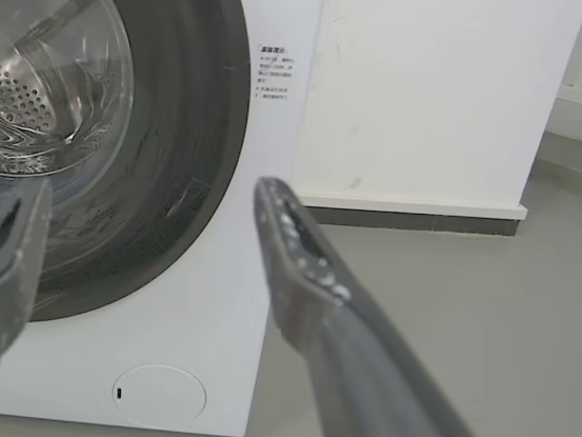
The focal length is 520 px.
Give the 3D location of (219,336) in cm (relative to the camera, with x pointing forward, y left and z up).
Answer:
(60.7, 8.2, -13.4)

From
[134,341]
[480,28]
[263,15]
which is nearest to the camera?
[263,15]

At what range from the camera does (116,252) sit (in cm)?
47.4

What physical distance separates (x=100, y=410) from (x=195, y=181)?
38.0 centimetres

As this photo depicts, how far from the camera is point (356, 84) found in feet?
3.565

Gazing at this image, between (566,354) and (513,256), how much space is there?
301 millimetres

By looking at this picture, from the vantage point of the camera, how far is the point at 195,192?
0.443 m

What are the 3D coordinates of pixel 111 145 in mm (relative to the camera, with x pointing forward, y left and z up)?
(452, 163, 66)

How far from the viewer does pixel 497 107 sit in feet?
3.826

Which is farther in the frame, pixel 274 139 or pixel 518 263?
pixel 518 263

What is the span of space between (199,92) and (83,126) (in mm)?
146

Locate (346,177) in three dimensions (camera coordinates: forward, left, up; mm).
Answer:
(1197, -114, 92)

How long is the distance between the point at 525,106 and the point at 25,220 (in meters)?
1.220

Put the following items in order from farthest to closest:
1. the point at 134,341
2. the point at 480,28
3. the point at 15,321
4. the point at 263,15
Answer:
the point at 480,28 → the point at 134,341 → the point at 263,15 → the point at 15,321

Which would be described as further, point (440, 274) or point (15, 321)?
point (440, 274)

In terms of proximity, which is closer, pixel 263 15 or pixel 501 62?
pixel 263 15

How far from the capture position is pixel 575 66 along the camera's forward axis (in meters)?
1.449

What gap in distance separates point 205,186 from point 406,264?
0.819 meters

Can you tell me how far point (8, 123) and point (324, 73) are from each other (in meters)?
0.711

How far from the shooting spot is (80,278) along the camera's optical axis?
482 millimetres

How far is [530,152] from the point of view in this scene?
1.230 m

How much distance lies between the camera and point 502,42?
1.092 meters

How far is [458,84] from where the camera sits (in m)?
1.124
